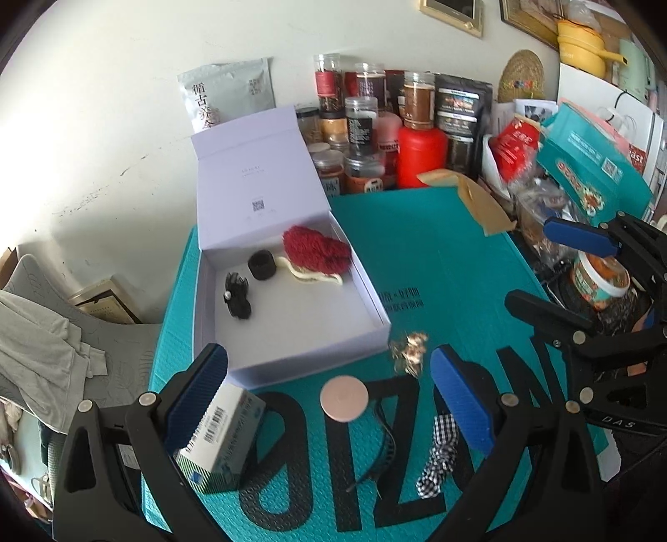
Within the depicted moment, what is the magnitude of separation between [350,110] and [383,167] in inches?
5.26

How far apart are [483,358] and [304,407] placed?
23.0cm

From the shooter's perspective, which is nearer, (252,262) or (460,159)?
(252,262)

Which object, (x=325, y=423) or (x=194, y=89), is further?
(x=194, y=89)

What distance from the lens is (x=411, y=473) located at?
19.3 cm

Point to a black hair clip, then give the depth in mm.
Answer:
[238, 296], 341 mm

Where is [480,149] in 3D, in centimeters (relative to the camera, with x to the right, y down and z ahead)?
(33.7, -26.7, 45.9)

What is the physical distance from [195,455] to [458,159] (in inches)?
26.35

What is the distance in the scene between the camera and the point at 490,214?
1.291 ft

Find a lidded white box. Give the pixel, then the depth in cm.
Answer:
[292,317], 34.7 cm

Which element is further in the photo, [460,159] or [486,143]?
[460,159]

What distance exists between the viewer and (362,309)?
34.4cm

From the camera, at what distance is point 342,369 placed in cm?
29.0

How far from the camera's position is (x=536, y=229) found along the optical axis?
0.37m

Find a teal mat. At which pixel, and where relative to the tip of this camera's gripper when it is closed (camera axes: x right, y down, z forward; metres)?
(438, 259), offset (0.177, -0.051, 0.263)

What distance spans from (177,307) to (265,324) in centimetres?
17.5

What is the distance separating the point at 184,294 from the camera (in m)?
0.40

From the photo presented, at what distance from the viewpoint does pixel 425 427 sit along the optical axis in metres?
0.23

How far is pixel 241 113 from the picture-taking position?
46.6 centimetres

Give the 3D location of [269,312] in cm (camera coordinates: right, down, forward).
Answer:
(-8.6, 6.3, 35.5)

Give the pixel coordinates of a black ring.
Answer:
(262, 265)

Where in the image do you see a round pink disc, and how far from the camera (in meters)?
[344, 398], 0.245 meters

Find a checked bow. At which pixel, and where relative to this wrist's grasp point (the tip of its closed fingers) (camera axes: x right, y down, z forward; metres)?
[438,463], offset (0.106, 0.155, 0.049)
